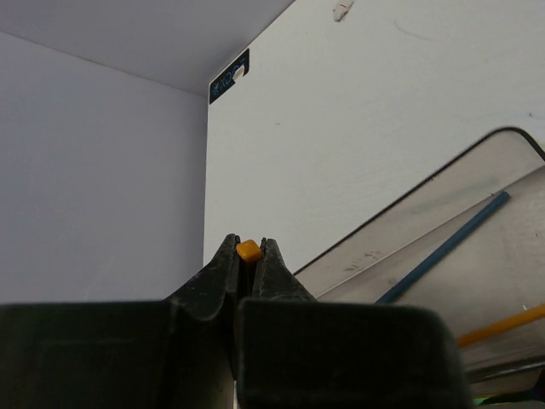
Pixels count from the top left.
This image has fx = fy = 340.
Does the gap between the lens and pixel (x=301, y=43) exceed 20 cm?
1: No 2: Yes
=> 2
Report the depth value at pixel (x=88, y=150).
1: 43.7 cm 2: 23.8 cm 3: 80.2 cm 4: 147.1 cm
=> 1
Estimate the distance between the camera and pixel (x=114, y=178).
1: 145.4 cm 2: 25.1 cm 3: 81.0 cm 4: 45.1 cm
=> 4
